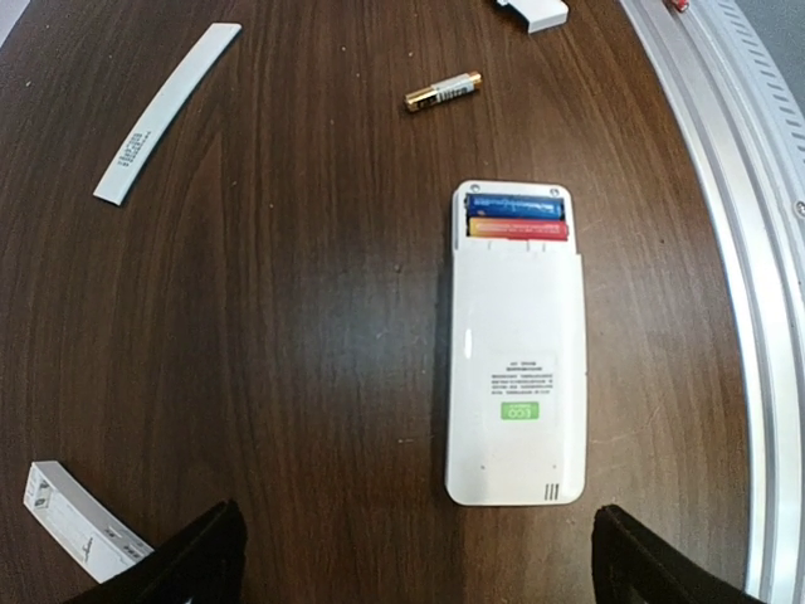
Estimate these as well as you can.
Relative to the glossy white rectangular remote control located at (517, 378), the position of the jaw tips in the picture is lower.
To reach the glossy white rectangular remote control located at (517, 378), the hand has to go right.
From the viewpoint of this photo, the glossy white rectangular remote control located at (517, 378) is 0.158 m away.
